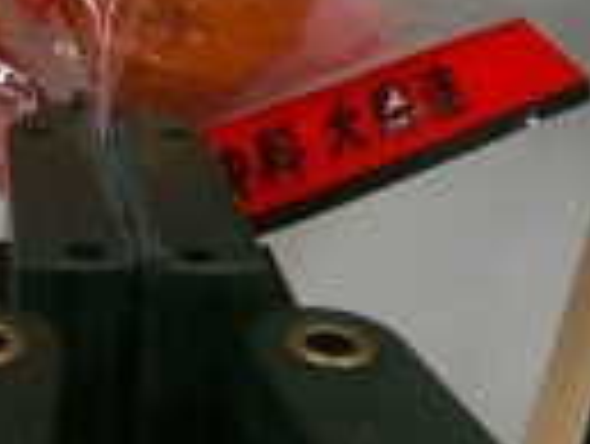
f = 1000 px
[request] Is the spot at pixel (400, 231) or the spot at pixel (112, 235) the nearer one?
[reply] spot at pixel (112, 235)
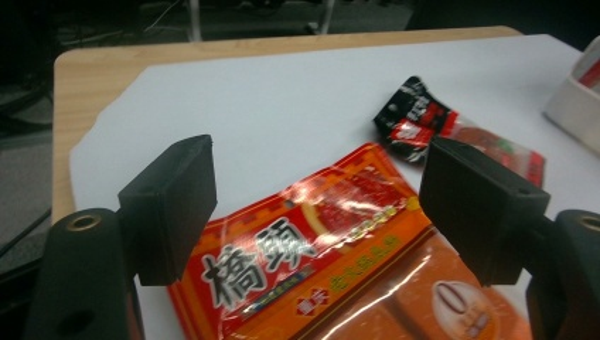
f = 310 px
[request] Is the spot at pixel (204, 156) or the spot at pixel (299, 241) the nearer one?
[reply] spot at pixel (204, 156)
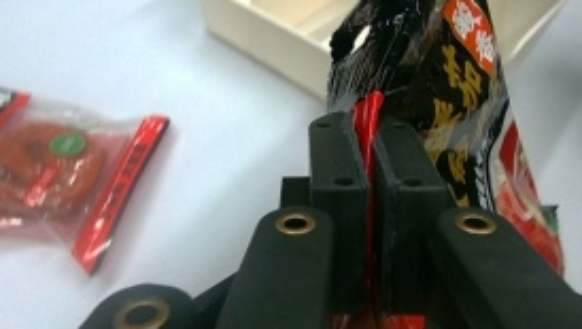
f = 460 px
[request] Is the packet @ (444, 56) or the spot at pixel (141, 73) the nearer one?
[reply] packet @ (444, 56)
